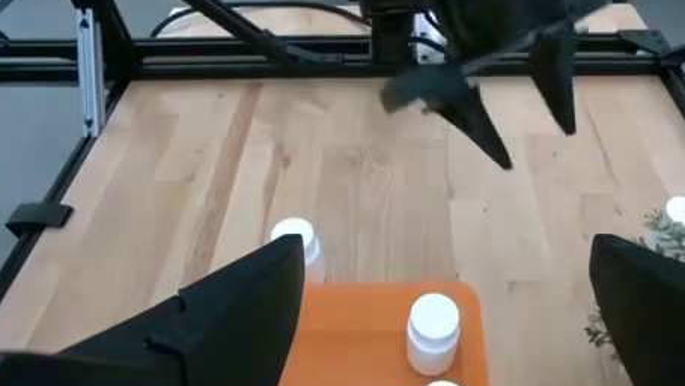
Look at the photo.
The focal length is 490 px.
- the spot at [491, 225] camera depth: 48.7 centimetres
- the spot at [624, 165] camera depth: 51.8 centimetres
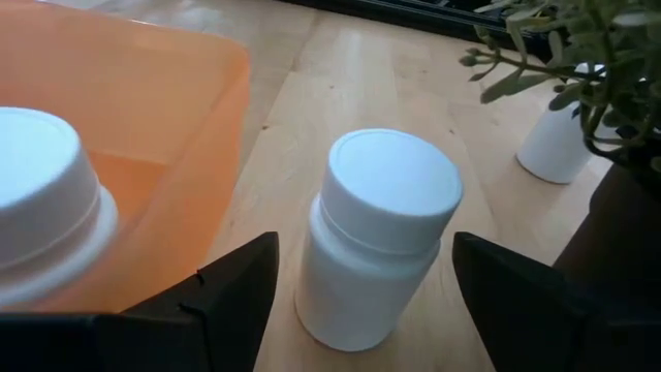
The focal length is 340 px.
- the spot at [453, 58] camera depth: 39.8 centimetres
- the spot at [646, 106] camera depth: 7.7 centimetres
